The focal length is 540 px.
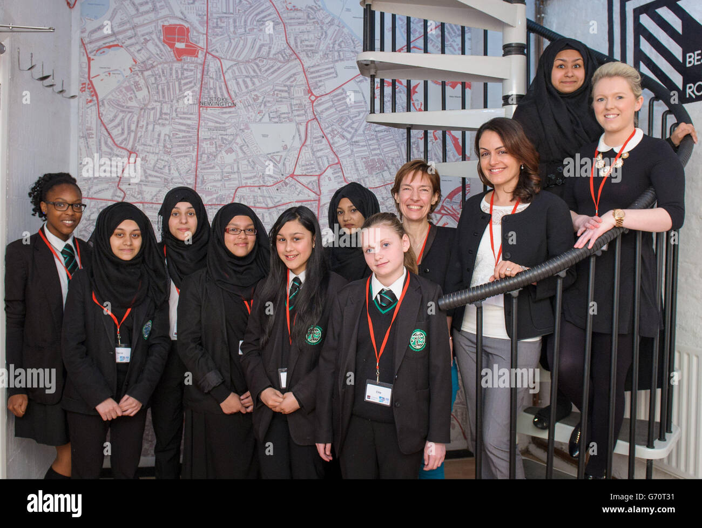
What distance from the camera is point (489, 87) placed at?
12.8ft

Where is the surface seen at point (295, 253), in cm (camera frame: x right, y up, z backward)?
(-23, 4, -227)

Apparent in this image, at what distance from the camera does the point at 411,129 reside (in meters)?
3.31

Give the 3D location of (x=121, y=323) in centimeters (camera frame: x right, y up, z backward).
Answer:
(-102, -27, -239)

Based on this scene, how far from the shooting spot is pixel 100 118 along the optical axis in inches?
134

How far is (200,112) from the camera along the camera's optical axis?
11.5ft

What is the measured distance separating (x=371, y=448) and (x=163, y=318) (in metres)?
1.17

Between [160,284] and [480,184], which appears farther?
[480,184]

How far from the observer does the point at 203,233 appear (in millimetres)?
2707

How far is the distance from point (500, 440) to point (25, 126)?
106 inches

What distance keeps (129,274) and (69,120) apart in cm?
150

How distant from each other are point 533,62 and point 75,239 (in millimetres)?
3122

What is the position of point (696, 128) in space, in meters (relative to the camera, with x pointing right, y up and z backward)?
(1.60, 0.62, -2.48)

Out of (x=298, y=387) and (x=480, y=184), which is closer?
(x=298, y=387)

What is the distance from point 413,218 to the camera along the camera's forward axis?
2.32 m

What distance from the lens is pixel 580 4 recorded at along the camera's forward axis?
330 centimetres

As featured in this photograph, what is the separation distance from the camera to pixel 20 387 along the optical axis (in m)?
2.46

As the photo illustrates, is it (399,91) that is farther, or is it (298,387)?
(399,91)

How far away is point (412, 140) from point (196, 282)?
2038mm

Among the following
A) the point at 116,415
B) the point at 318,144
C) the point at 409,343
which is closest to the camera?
the point at 409,343

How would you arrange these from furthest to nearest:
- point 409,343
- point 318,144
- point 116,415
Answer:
point 318,144
point 116,415
point 409,343
